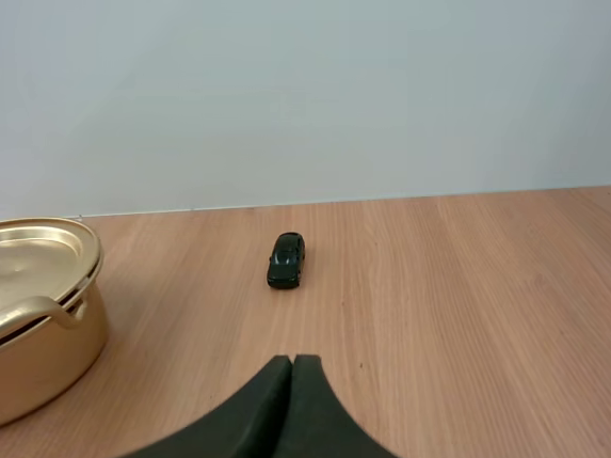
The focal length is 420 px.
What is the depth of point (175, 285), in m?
0.37
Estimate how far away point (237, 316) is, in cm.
33.3
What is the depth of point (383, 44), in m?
0.39
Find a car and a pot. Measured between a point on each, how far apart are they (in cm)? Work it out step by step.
Car: at (287, 258), depth ≈ 36.5 cm
Pot: at (41, 310), depth ≈ 22.4 cm
Difference across the image ≈ 12.0 cm
Depth difference = 36.5 − 22.4 = 14.1 cm
Straight-line distance = √(difference across the image² + depth difference²) = √(12.0² + 14.1²) = 18.5 cm
